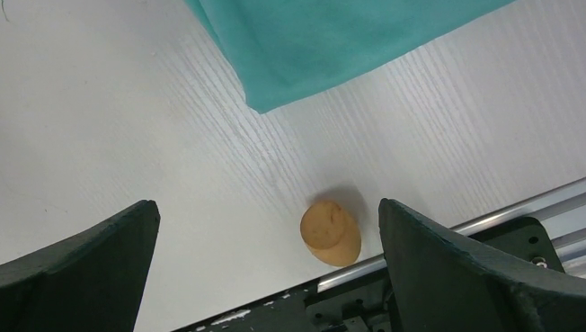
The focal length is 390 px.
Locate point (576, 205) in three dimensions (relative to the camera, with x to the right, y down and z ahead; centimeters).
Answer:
(19.8, 2.8, 28.3)

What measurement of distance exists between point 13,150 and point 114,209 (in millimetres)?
96

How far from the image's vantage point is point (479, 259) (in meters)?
0.089

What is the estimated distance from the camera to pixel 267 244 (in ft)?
1.073

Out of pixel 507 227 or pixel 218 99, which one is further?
pixel 507 227

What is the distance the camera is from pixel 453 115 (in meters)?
0.263

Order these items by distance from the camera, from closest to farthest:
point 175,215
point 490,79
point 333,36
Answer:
point 333,36
point 490,79
point 175,215

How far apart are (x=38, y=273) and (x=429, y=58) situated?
0.237 metres

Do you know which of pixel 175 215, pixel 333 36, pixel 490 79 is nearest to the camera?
pixel 333 36

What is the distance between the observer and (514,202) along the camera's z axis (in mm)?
288

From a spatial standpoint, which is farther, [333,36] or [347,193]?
[347,193]

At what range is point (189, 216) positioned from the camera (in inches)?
12.67

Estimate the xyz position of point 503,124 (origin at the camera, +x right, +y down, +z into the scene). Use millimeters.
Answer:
(138, -27, 262)

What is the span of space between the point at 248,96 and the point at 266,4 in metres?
0.055

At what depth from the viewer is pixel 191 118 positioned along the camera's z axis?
0.921ft

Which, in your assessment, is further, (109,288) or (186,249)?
(186,249)

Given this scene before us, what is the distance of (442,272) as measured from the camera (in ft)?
0.319

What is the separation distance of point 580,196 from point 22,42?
408mm

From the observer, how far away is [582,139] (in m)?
0.262

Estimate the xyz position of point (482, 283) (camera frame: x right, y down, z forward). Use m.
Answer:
(0.038, 0.024, 0.080)

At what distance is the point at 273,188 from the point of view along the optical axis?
30.2cm

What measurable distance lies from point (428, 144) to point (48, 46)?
27.7 cm

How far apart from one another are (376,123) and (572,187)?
0.142 metres
